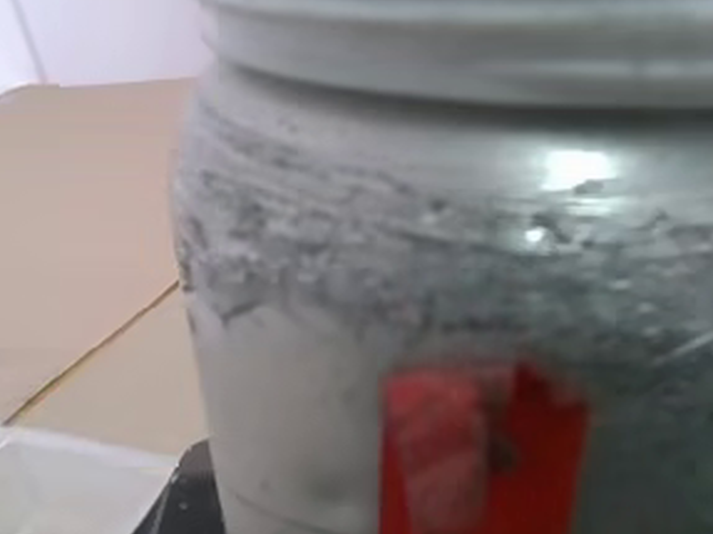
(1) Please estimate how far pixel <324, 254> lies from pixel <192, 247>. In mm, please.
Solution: 10mm
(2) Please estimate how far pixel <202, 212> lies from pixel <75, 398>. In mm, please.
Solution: 300mm
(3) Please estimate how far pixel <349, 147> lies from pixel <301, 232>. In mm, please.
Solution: 5mm
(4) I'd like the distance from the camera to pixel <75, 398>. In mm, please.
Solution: 343mm
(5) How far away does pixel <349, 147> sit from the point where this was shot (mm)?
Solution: 56mm
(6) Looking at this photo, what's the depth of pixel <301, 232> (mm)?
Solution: 57mm
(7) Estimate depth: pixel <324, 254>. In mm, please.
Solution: 56mm
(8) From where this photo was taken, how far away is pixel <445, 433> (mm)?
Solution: 55mm
